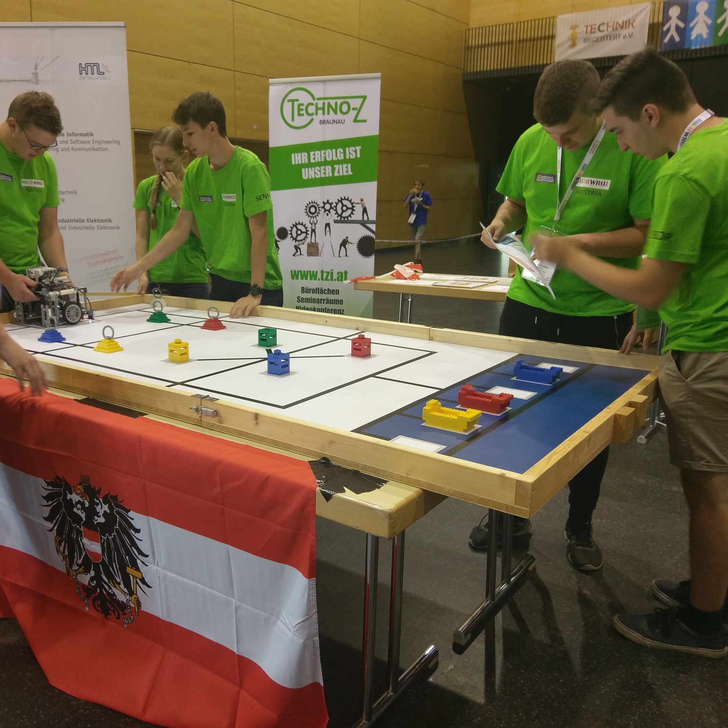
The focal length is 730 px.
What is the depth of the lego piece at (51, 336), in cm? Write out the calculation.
Opposite edges: (37, 339), (65, 339)
Actual size: about 10.4 cm
Size in the image = 65 - 37 = 28 px
Distance = focal length * actual size / size in the image = 730 * 10.4 / 28 = 271.1 cm
